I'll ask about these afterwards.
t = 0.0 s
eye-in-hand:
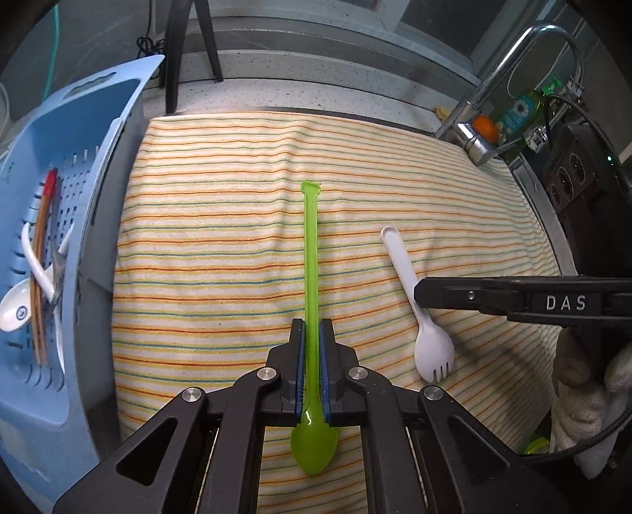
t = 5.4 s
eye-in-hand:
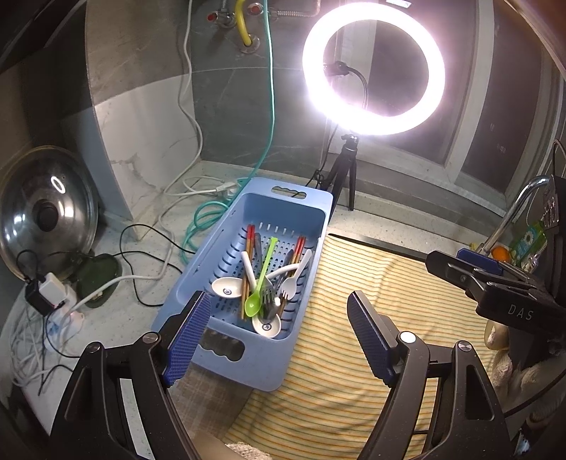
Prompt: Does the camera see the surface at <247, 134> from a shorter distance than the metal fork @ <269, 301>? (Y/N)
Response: N

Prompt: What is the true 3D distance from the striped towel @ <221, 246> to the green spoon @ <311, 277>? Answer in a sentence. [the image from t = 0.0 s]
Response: The distance separating the striped towel @ <221, 246> and the green spoon @ <311, 277> is roughly 59mm.

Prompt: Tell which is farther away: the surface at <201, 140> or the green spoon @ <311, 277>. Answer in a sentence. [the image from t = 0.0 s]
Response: For the surface at <201, 140> versus the green spoon @ <311, 277>, the deeper object is the surface at <201, 140>.

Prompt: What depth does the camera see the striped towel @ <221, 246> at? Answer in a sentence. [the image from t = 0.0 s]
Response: The range from the camera to the striped towel @ <221, 246> is 143mm.

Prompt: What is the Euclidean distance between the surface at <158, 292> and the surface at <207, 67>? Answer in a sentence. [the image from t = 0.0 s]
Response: Taking depth into account, the surface at <158, 292> and the surface at <207, 67> are 331mm apart.

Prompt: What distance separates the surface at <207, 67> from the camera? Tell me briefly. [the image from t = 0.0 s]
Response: The depth of the surface at <207, 67> is 245mm.

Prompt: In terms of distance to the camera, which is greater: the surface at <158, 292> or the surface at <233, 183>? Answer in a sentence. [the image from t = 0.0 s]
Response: Ranking the surface at <158, 292> and the surface at <233, 183> by depth, the farther comes out as the surface at <233, 183>.

